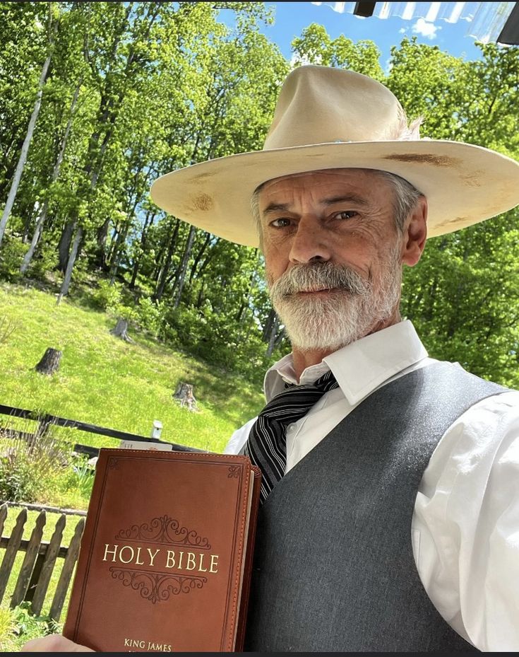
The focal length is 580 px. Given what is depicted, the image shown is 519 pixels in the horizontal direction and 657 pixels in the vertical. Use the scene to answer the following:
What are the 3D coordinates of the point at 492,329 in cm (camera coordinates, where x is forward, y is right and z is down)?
(598, 240, 1)

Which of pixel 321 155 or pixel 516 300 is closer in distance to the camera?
pixel 321 155

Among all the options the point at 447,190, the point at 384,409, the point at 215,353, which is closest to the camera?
the point at 384,409

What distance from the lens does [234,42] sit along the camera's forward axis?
5.31 meters

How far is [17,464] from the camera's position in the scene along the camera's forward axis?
146 inches

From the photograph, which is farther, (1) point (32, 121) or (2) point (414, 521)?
(1) point (32, 121)

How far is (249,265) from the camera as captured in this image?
5324 mm

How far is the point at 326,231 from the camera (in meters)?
0.98

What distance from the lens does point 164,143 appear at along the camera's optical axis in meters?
4.82

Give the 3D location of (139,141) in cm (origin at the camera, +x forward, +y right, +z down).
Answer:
(470, -97, -151)

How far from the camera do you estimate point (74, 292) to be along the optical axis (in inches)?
183

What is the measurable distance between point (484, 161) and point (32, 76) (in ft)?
13.5

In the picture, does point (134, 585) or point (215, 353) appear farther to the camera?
point (215, 353)

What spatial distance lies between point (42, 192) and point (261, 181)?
149 inches

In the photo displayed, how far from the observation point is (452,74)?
632 cm

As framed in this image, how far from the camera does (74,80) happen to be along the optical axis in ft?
14.2

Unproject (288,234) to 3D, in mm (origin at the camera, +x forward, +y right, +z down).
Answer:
(1006, 50, -163)

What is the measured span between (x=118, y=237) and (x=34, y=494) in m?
2.12

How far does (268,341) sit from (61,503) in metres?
2.28

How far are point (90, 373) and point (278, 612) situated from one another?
4016mm

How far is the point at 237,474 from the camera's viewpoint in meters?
0.67

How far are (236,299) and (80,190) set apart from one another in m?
1.59

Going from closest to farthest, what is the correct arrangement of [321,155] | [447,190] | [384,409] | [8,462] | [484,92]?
[384,409], [321,155], [447,190], [8,462], [484,92]
